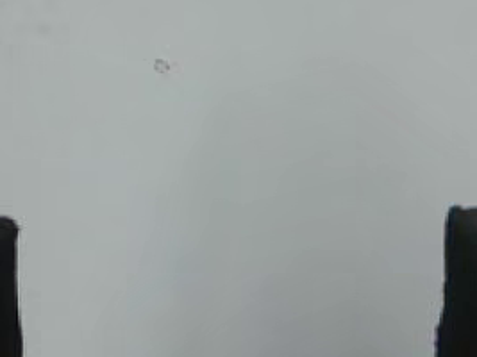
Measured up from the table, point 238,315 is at 0.0cm.
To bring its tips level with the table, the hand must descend 21.7cm.
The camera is 32.9cm above the table.
